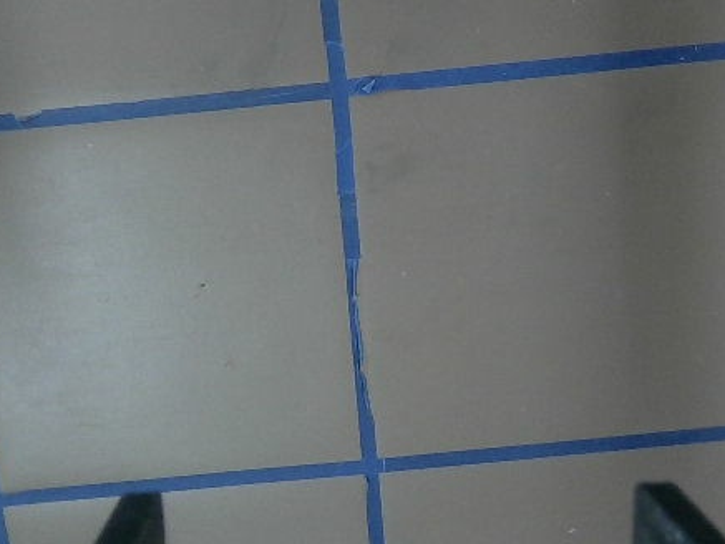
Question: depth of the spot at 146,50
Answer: 0.433m

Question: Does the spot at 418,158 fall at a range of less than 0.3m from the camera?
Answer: no

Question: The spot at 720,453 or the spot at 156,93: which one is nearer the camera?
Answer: the spot at 156,93

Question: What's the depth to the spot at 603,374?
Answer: 0.494m

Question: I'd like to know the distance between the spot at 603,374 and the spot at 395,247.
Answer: 0.156m

